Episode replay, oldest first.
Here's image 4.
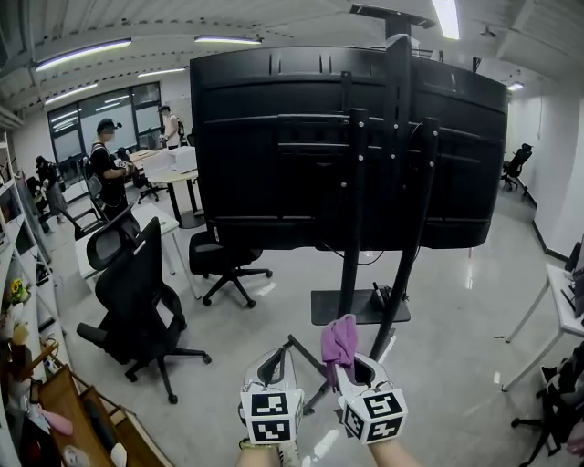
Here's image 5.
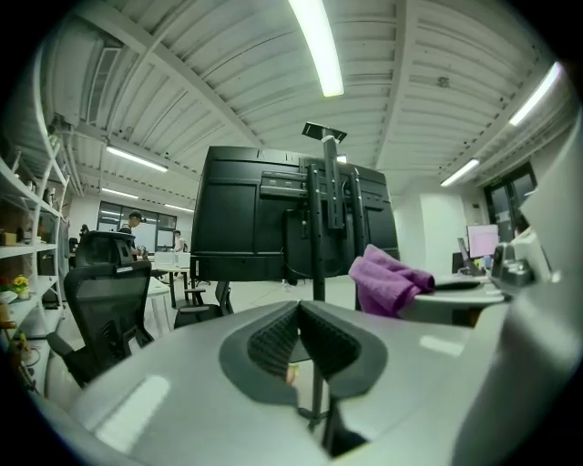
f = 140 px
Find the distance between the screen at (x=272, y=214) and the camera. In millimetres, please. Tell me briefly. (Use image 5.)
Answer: Approximately 619 millimetres.
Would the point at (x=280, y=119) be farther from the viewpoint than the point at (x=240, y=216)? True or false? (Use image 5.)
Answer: true
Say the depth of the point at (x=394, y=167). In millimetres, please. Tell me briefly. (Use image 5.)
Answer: I'd estimate 2446 millimetres.
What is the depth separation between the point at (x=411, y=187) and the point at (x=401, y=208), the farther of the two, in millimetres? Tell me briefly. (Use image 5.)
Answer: Around 474 millimetres, I think.
